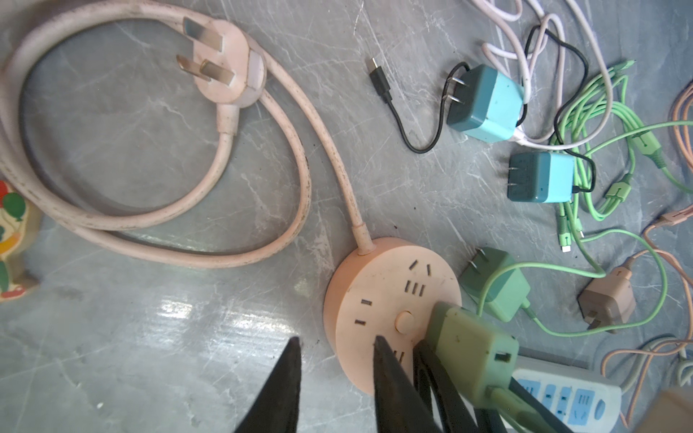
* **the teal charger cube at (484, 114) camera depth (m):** 0.178
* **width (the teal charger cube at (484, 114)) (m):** 0.051
